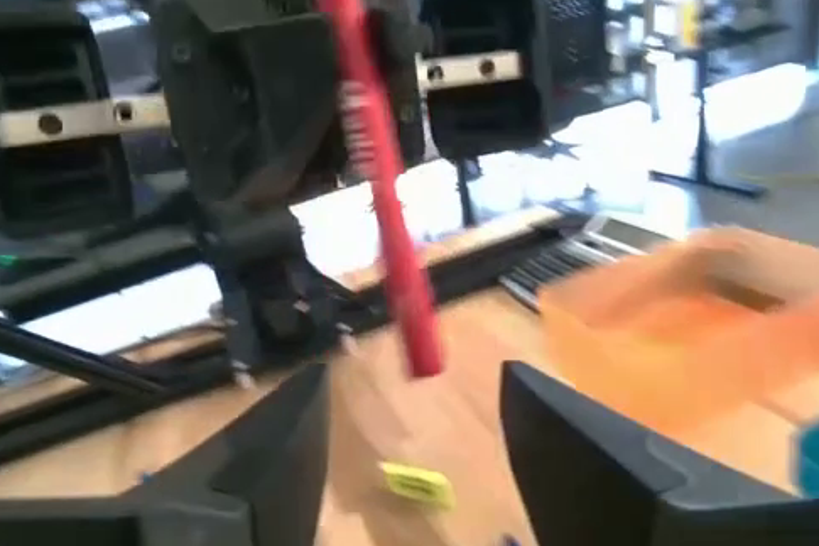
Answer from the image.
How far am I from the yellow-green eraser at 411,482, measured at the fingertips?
Close to 26.2 centimetres.
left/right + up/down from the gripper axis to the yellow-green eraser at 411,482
It's 1.6 centimetres right and 18.1 centimetres down in the gripper's frame.
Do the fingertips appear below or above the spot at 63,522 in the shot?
The fingertips appear above the spot at 63,522 in the shot.
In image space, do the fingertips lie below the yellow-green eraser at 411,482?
No.
